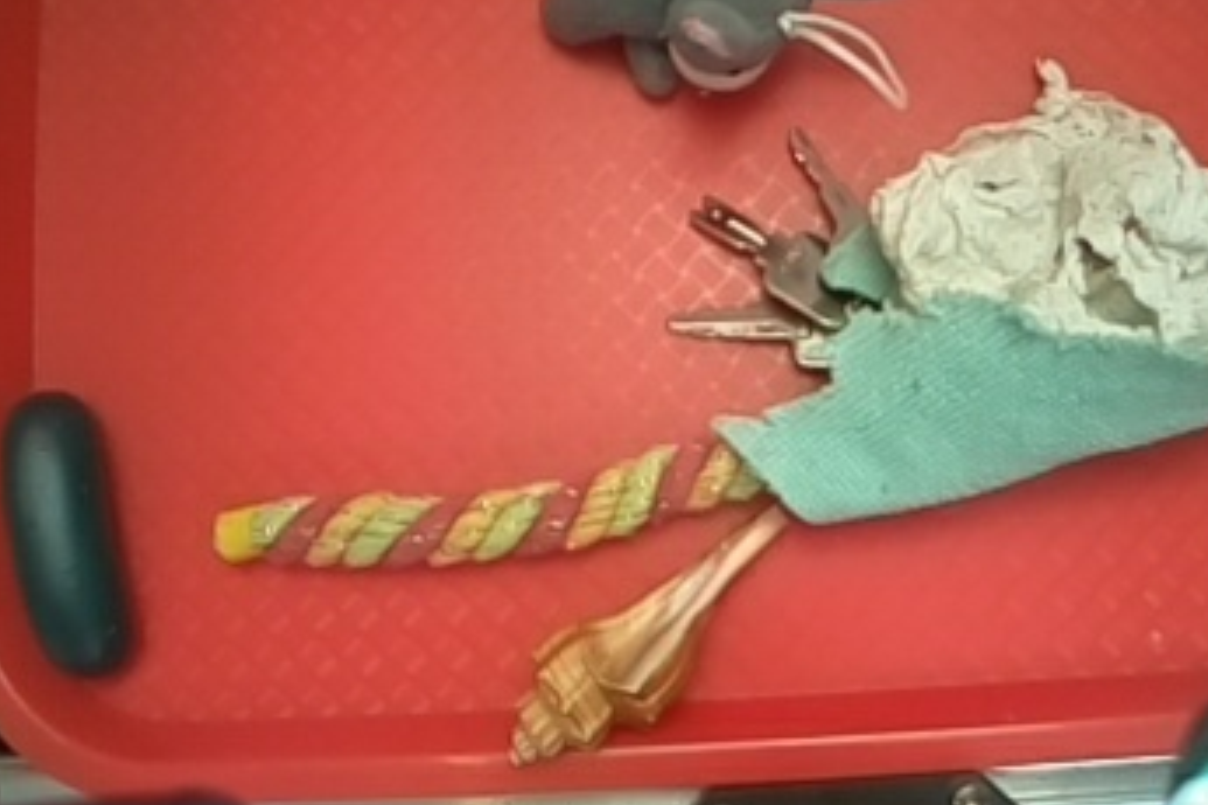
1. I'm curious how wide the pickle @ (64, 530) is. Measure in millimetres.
It's about 25 millimetres across.
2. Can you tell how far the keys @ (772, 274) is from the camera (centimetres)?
The keys @ (772, 274) sits about 30.0 centimetres away.
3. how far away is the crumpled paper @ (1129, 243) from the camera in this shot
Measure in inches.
Looks like 11.4 inches.
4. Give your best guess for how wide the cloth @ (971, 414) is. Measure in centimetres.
roughly 4.8 centimetres
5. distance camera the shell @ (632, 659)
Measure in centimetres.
The shell @ (632, 659) sits about 27.9 centimetres away.
